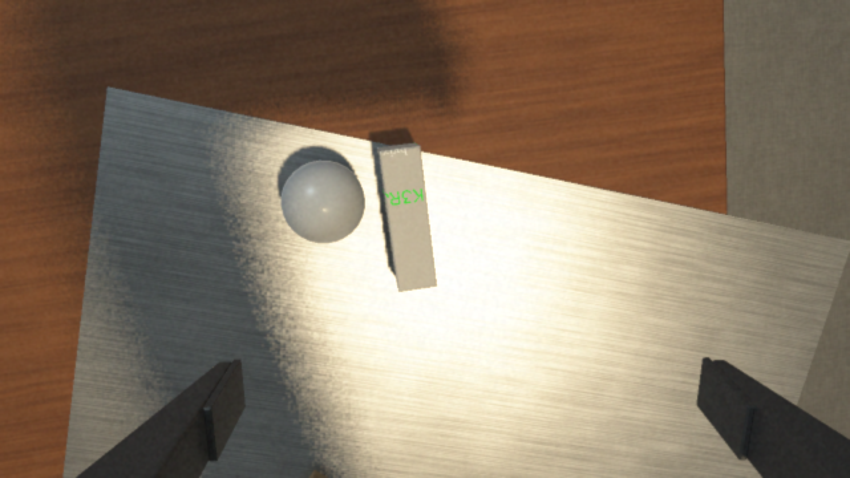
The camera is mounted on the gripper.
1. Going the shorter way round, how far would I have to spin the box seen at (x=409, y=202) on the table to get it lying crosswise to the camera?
About 83 deg
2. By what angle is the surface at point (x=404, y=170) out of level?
About 0 deg
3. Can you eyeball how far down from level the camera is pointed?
About 77 deg
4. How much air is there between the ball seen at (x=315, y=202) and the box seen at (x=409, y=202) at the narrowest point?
About 1.0 centimetres
